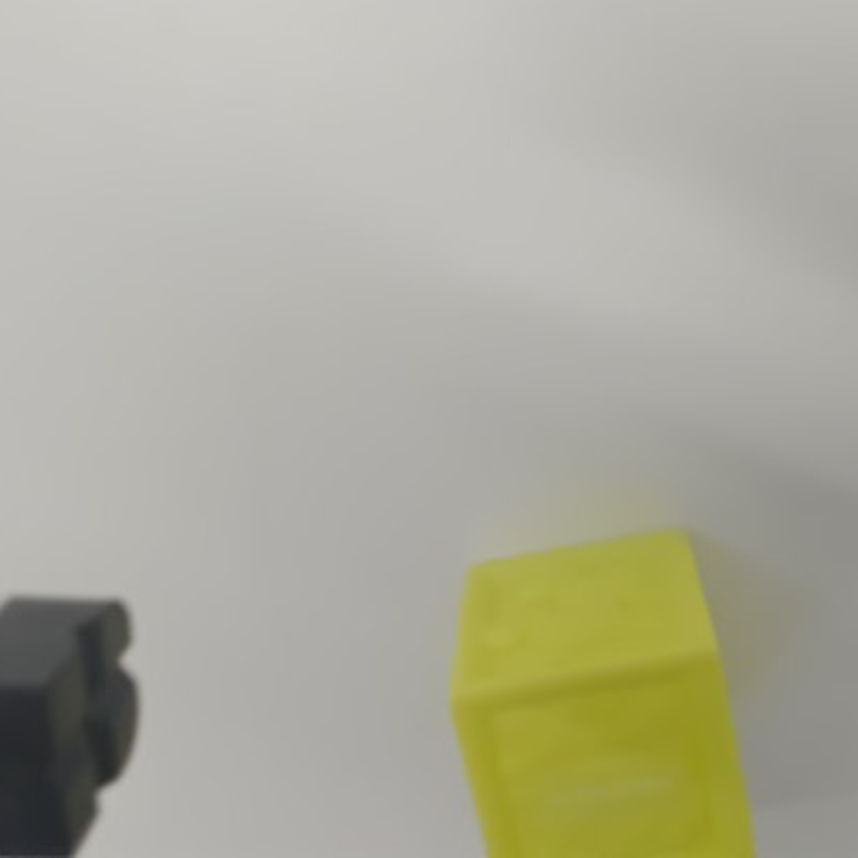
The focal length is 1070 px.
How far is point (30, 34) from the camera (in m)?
0.221
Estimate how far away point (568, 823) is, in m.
0.211
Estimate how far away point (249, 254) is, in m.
0.234
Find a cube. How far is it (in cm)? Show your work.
Location: (589, 688)
Edge pixels: (461, 736), (724, 690)
Apparent span = √((724 − 461)² + (736 − 690)²) = 267 px
Physical span ≈ 5.1 cm
Depth = focal length × physical span ÷ apparent span = 1070 × 5.1 ÷ 267 = 20.4 cm
